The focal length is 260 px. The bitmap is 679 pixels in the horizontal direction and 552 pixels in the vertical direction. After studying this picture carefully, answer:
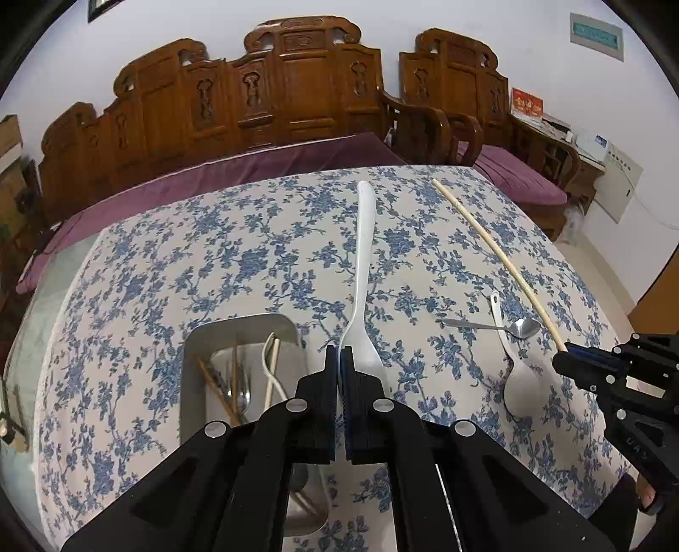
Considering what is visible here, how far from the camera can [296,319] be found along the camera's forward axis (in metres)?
0.313

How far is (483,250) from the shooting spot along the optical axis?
1.284 ft

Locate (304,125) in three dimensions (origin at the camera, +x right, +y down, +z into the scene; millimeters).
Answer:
(-153, -726, 995)

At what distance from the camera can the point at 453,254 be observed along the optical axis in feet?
1.263

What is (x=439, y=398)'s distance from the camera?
0.245 m

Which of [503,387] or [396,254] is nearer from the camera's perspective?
[503,387]

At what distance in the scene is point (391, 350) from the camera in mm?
285

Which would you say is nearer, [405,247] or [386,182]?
[405,247]

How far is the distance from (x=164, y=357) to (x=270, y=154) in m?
0.916

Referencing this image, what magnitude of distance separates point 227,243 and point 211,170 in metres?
0.701

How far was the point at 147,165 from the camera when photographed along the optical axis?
908 millimetres

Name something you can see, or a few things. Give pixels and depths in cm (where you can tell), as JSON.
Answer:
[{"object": "metal spoon", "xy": [514, 329], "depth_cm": 29.1}, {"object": "small white spoon", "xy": [514, 374], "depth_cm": 23.7}, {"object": "large white spoon", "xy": [364, 272]}, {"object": "metal tray", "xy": [195, 340], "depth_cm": 24.3}, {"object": "blue floral cloth", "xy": [212, 263], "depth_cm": 37.9}]

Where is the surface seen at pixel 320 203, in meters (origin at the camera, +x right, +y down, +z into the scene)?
(-0.035, -0.163, 0.479)

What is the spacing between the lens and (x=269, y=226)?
435mm

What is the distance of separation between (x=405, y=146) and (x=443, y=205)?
529 mm

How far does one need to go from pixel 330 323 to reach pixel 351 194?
0.981 feet

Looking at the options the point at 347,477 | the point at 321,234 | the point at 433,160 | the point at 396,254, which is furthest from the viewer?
the point at 433,160

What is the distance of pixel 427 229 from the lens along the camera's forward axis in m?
0.425
